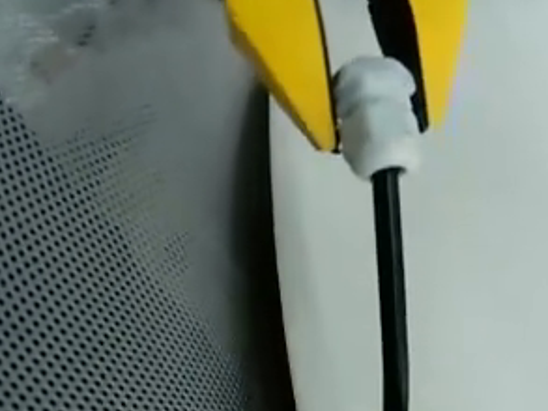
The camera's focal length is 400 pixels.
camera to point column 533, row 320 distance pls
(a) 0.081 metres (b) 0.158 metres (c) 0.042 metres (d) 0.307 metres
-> (b) 0.158 metres
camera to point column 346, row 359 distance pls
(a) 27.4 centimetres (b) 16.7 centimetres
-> (b) 16.7 centimetres
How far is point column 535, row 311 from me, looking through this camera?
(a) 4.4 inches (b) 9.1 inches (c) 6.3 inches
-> (c) 6.3 inches
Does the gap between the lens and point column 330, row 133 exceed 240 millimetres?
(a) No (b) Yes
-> (a) No
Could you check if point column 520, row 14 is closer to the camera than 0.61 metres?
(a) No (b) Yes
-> (b) Yes
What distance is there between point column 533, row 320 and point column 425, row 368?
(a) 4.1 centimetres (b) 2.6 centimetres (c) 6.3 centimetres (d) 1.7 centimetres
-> (c) 6.3 centimetres
